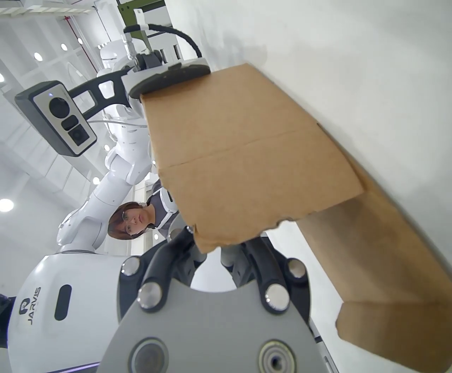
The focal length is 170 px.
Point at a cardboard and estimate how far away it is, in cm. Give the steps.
Location: (244, 161)
Opposite edges: (161, 181), (314, 120)
Apparent span = √((314 - 161)² + (181 - 120)²) = 165 px
Physical span ≈ 7.7 cm
Depth = focal length · physical span / apparent span = 170 · 7.7 / 165 = 7.9 cm
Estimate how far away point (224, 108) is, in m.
0.09
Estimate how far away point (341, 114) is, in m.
0.06
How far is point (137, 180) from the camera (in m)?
0.50
